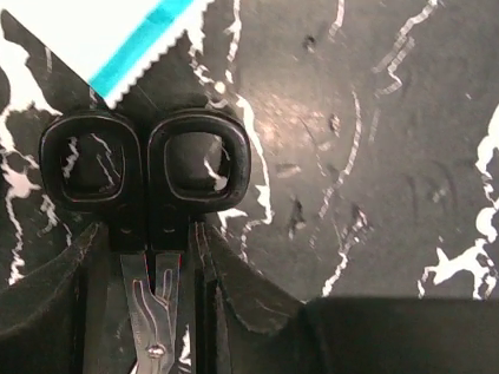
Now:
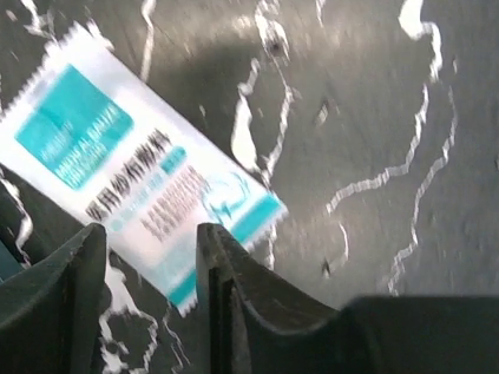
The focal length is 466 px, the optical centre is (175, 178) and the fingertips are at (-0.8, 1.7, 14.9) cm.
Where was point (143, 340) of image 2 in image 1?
[59, 152]
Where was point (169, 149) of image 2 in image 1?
out of view
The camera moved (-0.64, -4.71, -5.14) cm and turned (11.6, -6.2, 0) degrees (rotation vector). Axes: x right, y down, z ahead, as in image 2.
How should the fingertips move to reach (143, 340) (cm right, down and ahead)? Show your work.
Match in image 1: (59, 152)
Lens distortion: small
Corrected for the turn = (59, 152) rotated by (-11.6, 6.2, 0) degrees = (111, 247)
Shift in y = 247 - 340 = -93 px
Pixels from centre = 247 - 178 = 69 px
Depth = (focal length * move down - pixels from centre * move ahead) / shift = (466 * (-4.71) - 69 * (-5.14)) / (-93) = (-2194.86 - (-354.66)) / (-93) = -1840.2 / (-93) = 19.8 cm
Right of the camera = (x - centre x) * depth / focal length = (143 - 175) * 19.8 / 466 = -1.4 cm
Down from the camera = (y - centre y) * depth / focal length = (340 - 178) * 19.8 / 466 = 6.9 cm
Offset = (right, down, depth) - fingertips = (-1.4, 6.9, 19.8) - (-0.8, 1.7, 14.9) = (-0.6, 5.2, 4.9) cm
Is that point where the fingertips would close? no
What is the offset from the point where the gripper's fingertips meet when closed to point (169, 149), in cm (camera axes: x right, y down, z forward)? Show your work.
Match in image 1: out of view, so can't triangulate
Depth by eye ≈ 17.3 cm
Right of the camera = (x - centre x) * depth / focal length = (169 - 175) * 17.3 / 466 = -0.2 cm
Down from the camera = (y - centre y) * depth / focal length = (149 - 178) * 17.3 / 466 = -1.1 cm
Offset = (right, down, depth) - fingertips = (-0.2, -1.1, 17.3) - (-0.8, 1.7, 14.9) = (0.6, -2.8, 2.4) cm
Is that point where the fingertips would close? no
